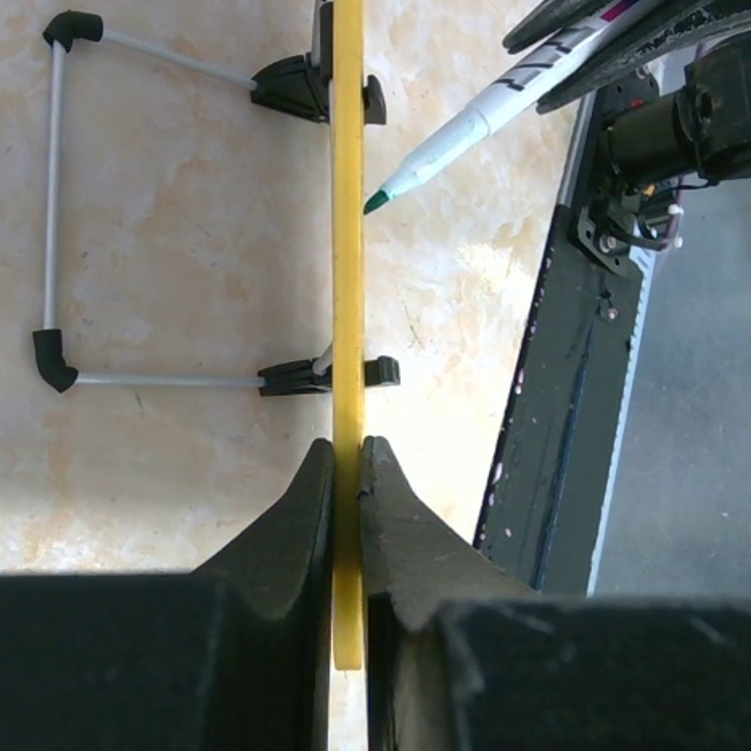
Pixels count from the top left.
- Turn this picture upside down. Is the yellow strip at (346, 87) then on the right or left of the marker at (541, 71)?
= right
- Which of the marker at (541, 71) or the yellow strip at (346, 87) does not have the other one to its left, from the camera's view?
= the yellow strip
